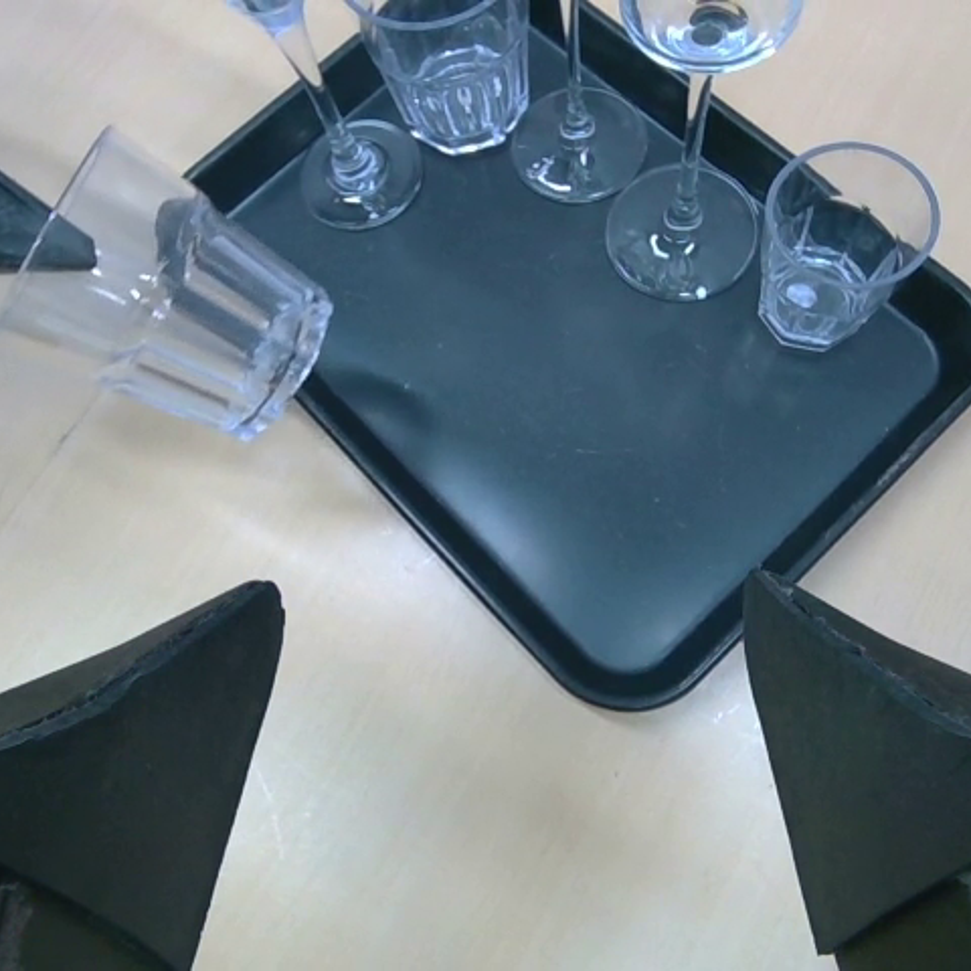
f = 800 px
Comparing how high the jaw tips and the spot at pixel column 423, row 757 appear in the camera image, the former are higher.
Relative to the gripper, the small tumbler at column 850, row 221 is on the right.
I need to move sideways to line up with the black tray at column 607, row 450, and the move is 1.5 inches to the right.
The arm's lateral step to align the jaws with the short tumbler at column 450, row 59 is 1.3 inches to the left.
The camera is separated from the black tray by 14.1 inches.
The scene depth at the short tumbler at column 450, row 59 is 13.8 inches.
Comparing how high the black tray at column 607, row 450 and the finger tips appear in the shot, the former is higher.
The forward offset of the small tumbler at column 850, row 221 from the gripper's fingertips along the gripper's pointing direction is 8.7 inches.
